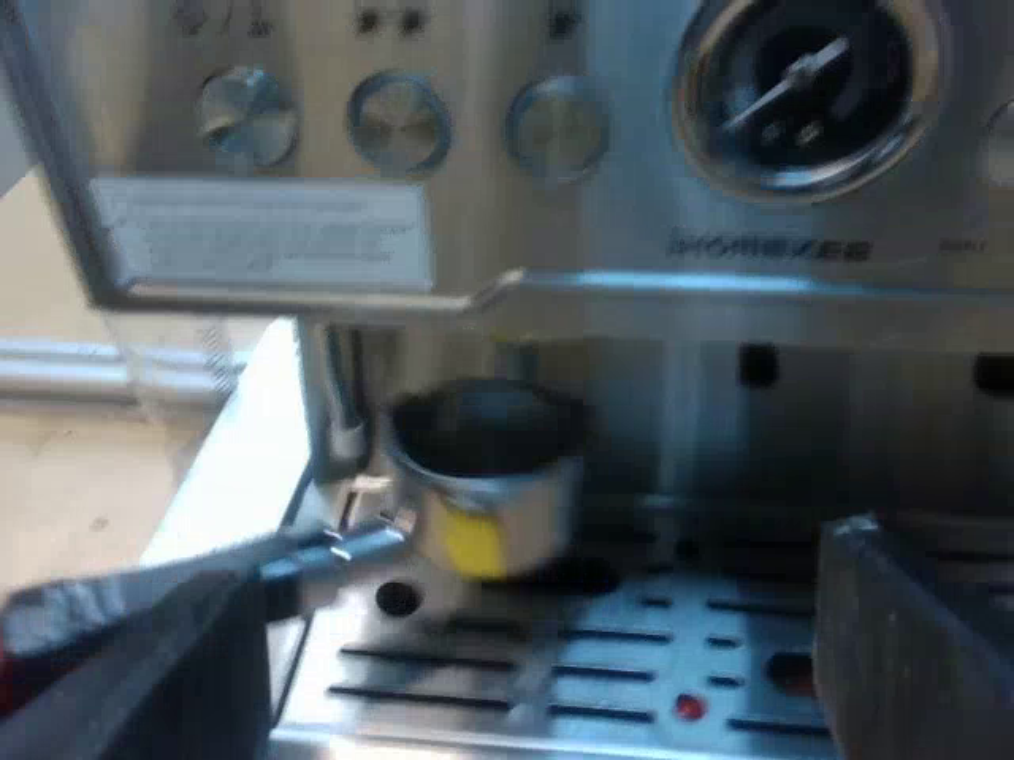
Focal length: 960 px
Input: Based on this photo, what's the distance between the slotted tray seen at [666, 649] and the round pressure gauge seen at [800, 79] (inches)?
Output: 9.1 inches
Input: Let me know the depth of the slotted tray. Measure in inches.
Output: 13.9 inches
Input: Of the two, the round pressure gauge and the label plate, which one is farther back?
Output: the label plate
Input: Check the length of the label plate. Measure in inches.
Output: 2.8 inches
